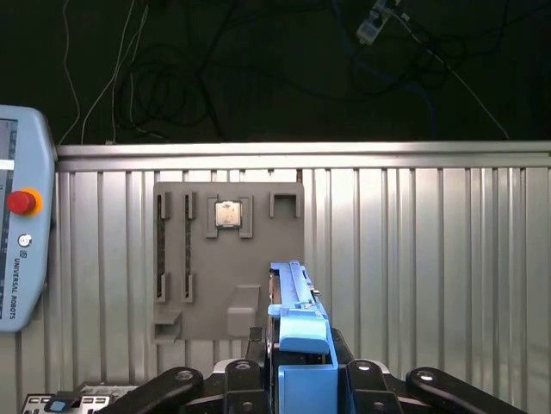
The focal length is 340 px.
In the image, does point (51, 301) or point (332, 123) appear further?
point (332, 123)

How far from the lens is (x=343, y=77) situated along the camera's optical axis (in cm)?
131.0

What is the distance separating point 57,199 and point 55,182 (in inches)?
0.96

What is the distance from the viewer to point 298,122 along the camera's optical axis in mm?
1314

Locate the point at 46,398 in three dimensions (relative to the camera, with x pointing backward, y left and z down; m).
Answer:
(-0.351, 0.239, 0.195)

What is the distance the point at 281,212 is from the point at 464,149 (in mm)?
273

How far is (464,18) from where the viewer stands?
1312 millimetres

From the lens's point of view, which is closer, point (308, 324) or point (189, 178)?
point (308, 324)

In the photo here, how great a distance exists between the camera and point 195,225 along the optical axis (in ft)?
1.526

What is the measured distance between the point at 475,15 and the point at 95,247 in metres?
1.560

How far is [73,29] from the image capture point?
1320 millimetres

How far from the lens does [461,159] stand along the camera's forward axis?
478 mm

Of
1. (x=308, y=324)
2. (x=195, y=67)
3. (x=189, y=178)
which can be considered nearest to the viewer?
(x=308, y=324)

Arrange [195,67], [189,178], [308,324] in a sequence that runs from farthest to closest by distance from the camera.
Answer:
[195,67]
[189,178]
[308,324]

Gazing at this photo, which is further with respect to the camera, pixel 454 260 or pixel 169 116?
pixel 169 116

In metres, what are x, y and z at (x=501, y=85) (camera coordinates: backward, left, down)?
(-1.322, -0.887, -0.493)

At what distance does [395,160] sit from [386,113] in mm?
934

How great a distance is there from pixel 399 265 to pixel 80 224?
0.452 meters

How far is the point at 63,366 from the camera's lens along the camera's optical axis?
18.76 inches

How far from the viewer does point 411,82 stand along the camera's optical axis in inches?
51.78

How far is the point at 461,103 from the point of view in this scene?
4.333 feet

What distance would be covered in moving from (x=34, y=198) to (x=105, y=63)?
1109 millimetres

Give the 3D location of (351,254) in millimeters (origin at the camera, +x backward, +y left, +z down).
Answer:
(-478, -107, 59)
